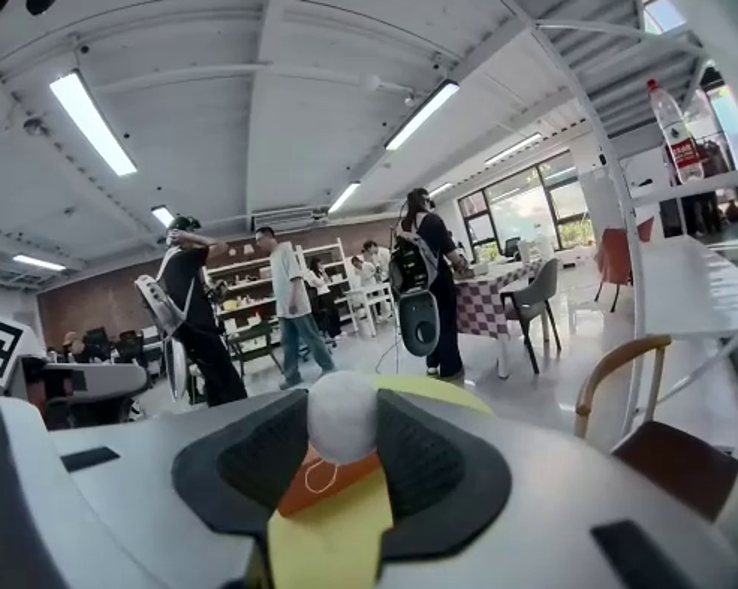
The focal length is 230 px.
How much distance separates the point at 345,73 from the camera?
4.947 feet

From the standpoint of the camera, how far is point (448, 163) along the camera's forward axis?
4326mm

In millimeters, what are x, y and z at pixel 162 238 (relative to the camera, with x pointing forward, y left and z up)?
(3117, 3805, 1013)

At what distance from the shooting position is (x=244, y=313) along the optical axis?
439.5 cm

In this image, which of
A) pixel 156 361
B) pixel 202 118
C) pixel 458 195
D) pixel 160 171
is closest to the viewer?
pixel 202 118

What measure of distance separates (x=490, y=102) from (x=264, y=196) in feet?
13.458

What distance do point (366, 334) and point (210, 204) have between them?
369.1 centimetres

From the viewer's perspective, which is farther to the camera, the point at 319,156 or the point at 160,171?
the point at 319,156

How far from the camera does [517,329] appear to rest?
7.745ft

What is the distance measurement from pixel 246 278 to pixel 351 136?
3523 millimetres

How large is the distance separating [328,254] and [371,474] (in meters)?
5.442

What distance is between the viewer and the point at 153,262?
3734 millimetres

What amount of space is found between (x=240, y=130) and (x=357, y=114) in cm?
143.0

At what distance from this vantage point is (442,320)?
1749 mm

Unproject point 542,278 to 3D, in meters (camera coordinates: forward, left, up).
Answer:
(1.424, -1.234, 0.097)

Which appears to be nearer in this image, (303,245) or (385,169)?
(385,169)

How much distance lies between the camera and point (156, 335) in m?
3.552

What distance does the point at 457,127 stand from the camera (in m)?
3.117

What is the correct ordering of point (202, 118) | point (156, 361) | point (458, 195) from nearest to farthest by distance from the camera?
point (202, 118) → point (156, 361) → point (458, 195)

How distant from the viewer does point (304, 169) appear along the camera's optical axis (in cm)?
332.6

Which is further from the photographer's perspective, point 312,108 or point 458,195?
point 458,195

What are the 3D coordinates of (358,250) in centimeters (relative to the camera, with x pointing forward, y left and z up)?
(586.2, 26.6, 116.0)

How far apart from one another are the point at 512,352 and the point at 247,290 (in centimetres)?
479.7
